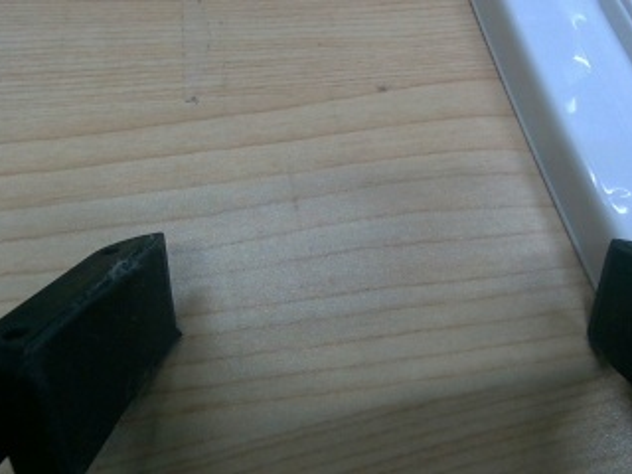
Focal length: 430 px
1. What depth would a depth sensor at the camera report for the point at column 239, row 245?
About 10.7 centimeters.
2. What depth would a depth sensor at the camera report for the point at column 251, row 295?
About 10.1 centimeters.
3. What depth would a depth sensor at the camera report for the point at column 303, row 263?
About 10.4 centimeters.
